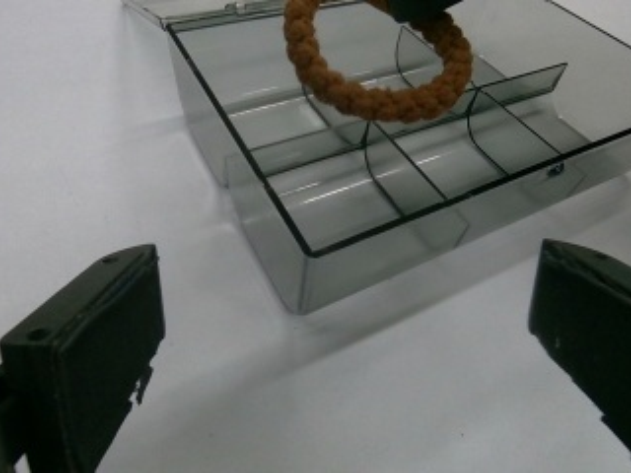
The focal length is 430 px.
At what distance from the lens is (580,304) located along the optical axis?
7.3 centimetres

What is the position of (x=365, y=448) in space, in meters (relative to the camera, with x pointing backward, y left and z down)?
(-0.120, -0.014, 0.059)

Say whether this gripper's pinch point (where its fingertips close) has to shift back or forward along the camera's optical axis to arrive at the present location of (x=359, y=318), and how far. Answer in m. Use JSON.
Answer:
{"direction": "forward", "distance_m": 0.032}

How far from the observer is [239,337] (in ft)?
0.45

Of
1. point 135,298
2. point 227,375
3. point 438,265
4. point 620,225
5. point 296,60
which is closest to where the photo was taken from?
point 135,298

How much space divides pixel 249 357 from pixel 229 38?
0.13 m

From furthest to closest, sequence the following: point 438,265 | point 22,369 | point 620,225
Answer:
point 620,225 → point 438,265 → point 22,369

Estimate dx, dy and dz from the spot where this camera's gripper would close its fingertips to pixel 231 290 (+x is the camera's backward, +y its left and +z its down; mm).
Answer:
(-33, 35, 12)

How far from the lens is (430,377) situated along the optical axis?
0.442ft

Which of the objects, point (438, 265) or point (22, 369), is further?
point (438, 265)

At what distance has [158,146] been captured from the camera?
0.605 feet

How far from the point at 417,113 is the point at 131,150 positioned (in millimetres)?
128

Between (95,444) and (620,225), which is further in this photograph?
(620,225)

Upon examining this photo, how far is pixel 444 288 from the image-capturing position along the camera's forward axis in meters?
0.16

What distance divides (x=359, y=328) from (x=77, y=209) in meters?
0.11

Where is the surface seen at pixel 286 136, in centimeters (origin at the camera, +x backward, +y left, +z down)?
(-19.5, 1.3, -4.5)

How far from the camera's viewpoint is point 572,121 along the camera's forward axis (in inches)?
8.74

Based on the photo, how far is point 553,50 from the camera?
21.7cm

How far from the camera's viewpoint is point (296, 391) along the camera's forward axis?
0.13 metres

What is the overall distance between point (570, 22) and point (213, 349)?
21.8 centimetres

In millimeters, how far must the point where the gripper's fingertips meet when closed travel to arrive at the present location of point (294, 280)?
15

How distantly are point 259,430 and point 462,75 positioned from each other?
4.33 inches

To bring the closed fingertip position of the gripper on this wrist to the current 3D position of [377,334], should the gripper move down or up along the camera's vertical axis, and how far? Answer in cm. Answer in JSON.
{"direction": "down", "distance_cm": 2.6}

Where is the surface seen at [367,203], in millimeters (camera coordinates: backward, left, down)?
(-175, -21, -13)

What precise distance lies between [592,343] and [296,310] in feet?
0.25

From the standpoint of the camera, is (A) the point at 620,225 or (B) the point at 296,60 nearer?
(B) the point at 296,60

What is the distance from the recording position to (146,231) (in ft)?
0.51
